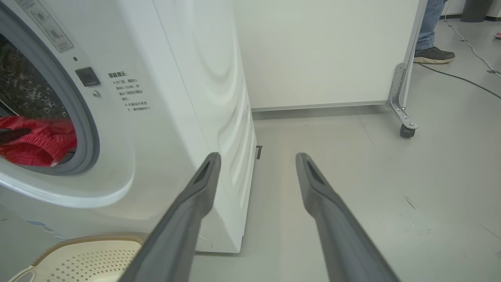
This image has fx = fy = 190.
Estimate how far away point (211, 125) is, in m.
0.34
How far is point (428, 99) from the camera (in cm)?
89.0
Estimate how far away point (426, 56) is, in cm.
129.9
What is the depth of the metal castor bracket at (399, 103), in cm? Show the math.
Actual span ~ 25.6 cm
Opposite edges: (394, 73), (406, 137)
Span in the image = sqrt((406 - 394)**2 + (137 - 73)**2) = 65 px
Distance from the camera = focal length * actual span / span in the image = 190 * 25.6 / 65 = 74.8 cm
